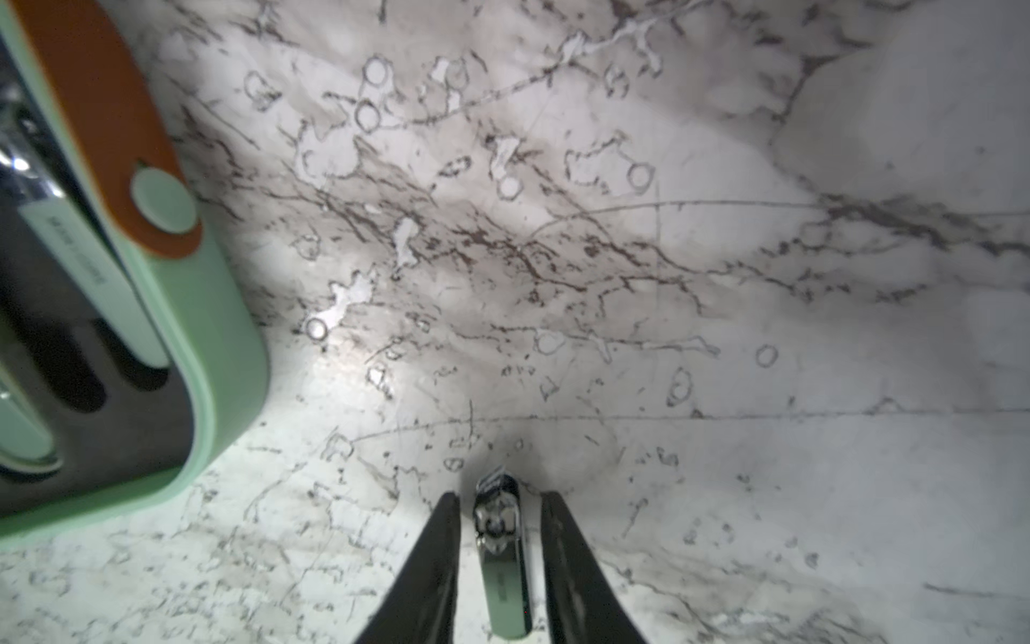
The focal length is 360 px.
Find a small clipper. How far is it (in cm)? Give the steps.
Position in the image: (495, 513)
Edges: (479, 556), (523, 551)
Size in pixels = sqrt((523 - 479)^2 + (556 - 551)^2) = 44 px
True size: about 1.1 cm
Distance from the camera = focal length * true size / size in pixels = 360 * 1.1 / 44 = 9.0 cm
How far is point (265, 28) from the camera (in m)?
0.07
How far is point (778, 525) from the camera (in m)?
0.10
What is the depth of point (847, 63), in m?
0.08
